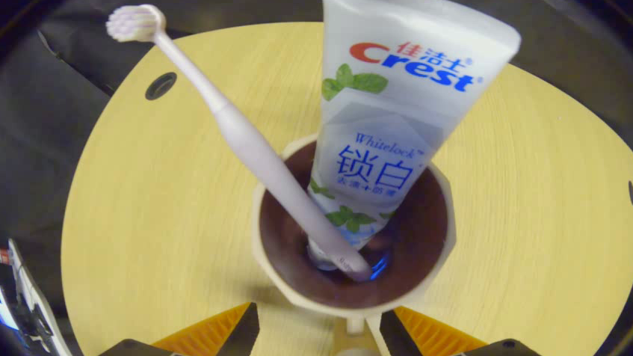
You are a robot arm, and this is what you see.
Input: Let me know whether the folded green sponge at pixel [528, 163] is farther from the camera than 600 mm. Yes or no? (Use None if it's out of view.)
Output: None
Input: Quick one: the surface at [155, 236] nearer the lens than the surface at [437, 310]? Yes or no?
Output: no
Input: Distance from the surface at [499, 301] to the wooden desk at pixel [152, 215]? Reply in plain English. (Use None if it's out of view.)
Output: Roughly 452 mm.
